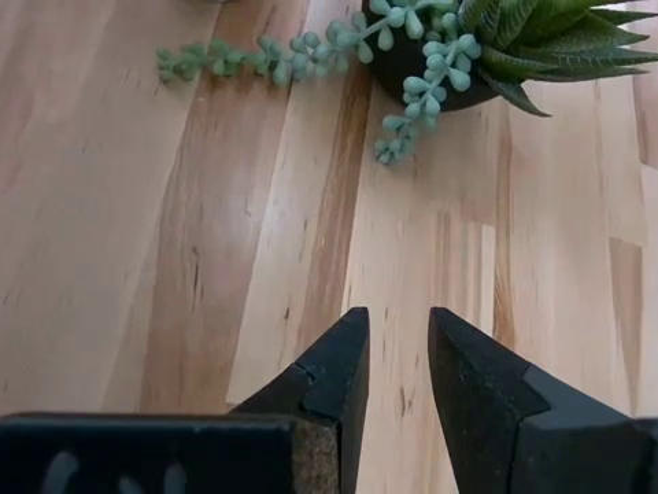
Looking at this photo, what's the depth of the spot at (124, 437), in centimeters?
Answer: 3.5 cm.
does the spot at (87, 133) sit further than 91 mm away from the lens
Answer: Yes.
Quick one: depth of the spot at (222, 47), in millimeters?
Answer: 220 mm.
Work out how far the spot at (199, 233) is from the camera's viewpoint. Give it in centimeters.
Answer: 19.9 cm.
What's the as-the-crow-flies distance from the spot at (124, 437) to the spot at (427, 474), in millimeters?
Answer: 199 mm.
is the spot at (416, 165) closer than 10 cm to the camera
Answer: No.
